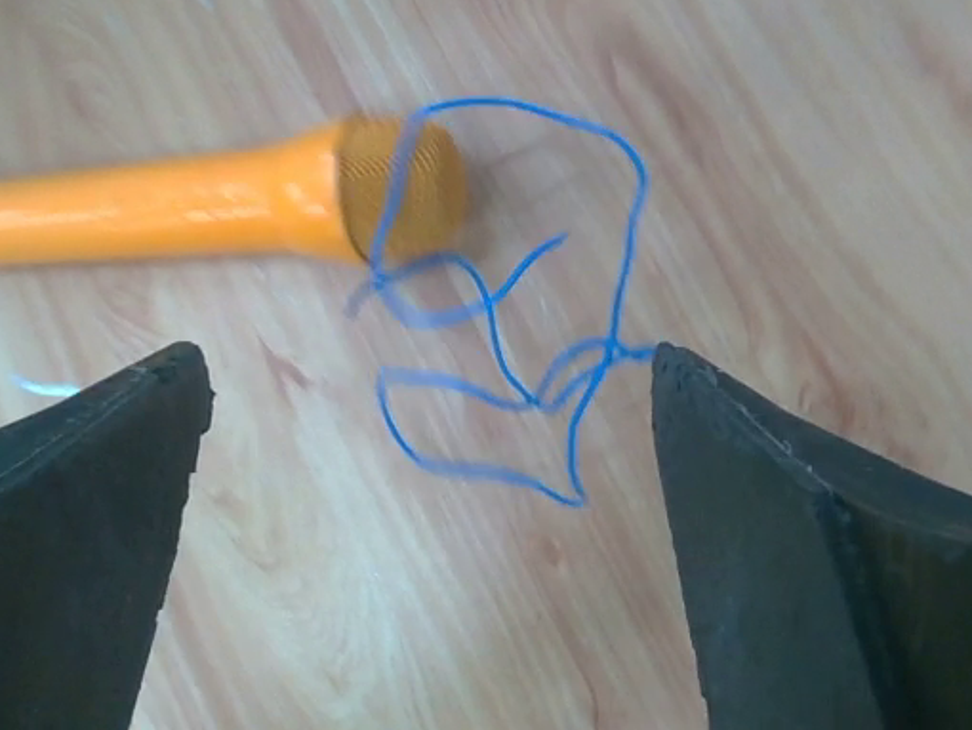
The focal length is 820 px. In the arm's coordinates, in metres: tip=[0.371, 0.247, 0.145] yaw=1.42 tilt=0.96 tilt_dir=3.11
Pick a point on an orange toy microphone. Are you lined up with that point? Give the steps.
Orange toy microphone: pixel (284, 197)
Spot straight below the gripper: (507, 351)
Offset right in the picture ≈ -0.063 m
Offset up in the picture ≈ 0.048 m
Picture right, in the arm's axes = (cos(yaw), sin(yaw)) = (cos(1.42), sin(1.42)) = (0.150, 0.989)
Picture up, in the arm's axes = (-sin(yaw), cos(yaw)) = (-0.989, 0.150)
Move = offset right × picture right + offset up × picture up = -0.063 × (0.150, 0.989) + 0.048 × (-0.989, 0.150) = (-0.057, -0.055) m
Goal = tip + move = (0.371, 0.247) + (-0.057, -0.055) = (0.314, 0.192) m
Length of the move = √((-0.057)² + (-0.055)²) = 0.079 m
Lined up (within 0.02 m)? 0.079 ≥ 0.02, so no
